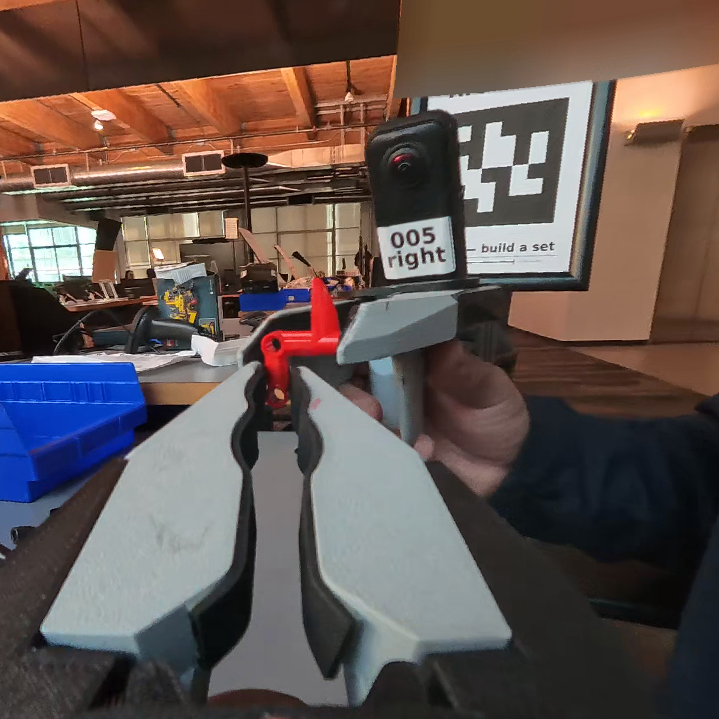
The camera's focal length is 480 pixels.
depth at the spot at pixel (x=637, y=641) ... 305 millimetres.
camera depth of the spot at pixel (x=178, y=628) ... 58 millimetres.
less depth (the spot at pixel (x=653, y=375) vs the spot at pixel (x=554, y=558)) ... The spot at pixel (x=554, y=558).
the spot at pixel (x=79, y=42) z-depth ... 3764 millimetres.
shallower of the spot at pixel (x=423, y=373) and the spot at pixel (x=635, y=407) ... The spot at pixel (x=423, y=373).
